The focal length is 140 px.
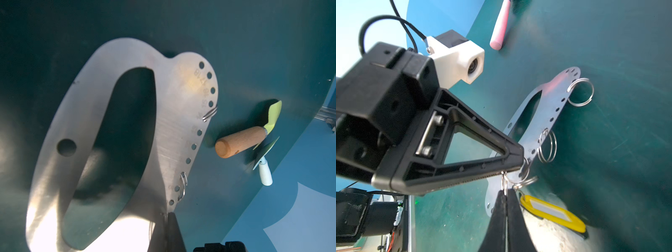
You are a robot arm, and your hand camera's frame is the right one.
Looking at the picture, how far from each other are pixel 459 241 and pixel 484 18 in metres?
0.539

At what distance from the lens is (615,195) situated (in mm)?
102

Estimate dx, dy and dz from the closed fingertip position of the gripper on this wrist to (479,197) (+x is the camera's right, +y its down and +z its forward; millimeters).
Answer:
(-33, 47, 102)

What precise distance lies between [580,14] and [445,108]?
0.198 m

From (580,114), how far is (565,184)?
0.203ft

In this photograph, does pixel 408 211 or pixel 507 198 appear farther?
pixel 408 211

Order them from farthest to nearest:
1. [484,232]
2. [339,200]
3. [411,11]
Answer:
[411,11]
[339,200]
[484,232]

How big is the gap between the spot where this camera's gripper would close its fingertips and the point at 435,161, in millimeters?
48

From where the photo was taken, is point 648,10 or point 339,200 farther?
point 339,200

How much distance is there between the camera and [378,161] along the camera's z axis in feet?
0.236

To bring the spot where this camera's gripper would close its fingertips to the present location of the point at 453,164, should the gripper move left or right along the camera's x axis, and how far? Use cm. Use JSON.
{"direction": "left", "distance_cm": 2.9}

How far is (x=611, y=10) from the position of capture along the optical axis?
14.3cm

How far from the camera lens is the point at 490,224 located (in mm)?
69

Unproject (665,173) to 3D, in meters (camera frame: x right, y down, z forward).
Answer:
(0.100, 0.027, 0.089)

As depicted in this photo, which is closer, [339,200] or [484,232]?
[484,232]

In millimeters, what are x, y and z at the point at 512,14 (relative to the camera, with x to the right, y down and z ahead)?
(20, -241, 309)

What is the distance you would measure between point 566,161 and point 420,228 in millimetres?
312

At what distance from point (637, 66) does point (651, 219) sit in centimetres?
10.4

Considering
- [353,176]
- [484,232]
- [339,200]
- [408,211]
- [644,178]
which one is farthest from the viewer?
[408,211]

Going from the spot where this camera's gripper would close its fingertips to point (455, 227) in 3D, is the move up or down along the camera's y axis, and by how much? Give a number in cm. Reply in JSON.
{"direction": "down", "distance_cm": 9.3}

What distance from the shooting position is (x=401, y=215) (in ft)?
1.163

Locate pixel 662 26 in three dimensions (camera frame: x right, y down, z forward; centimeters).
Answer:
(13.0, -7.6, 10.8)

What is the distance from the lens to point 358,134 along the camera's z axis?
0.060 metres

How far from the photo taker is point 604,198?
0.106 m

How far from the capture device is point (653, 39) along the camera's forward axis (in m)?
0.110

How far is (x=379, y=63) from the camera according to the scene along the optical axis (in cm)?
6.6

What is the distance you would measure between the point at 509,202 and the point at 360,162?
0.238 feet
